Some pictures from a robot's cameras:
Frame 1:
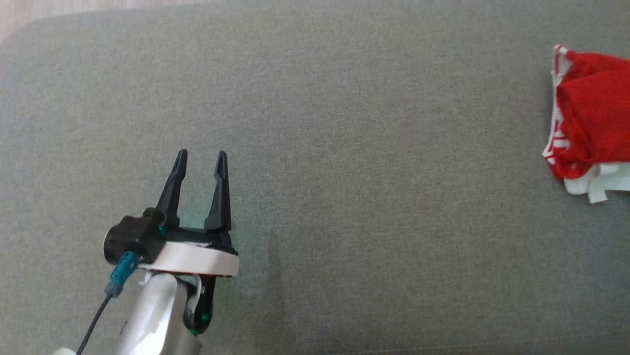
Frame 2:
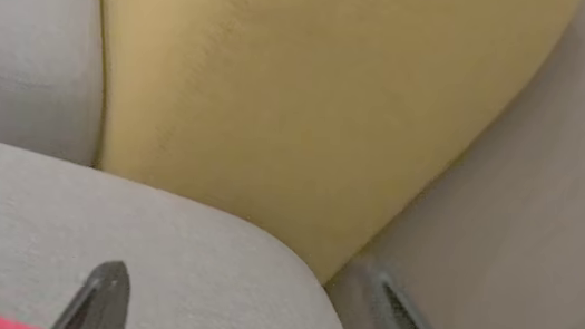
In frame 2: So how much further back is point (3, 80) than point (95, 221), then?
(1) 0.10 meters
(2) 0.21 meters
(1) 0.10 meters
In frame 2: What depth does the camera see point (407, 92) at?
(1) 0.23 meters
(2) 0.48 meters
(2) 0.48 meters
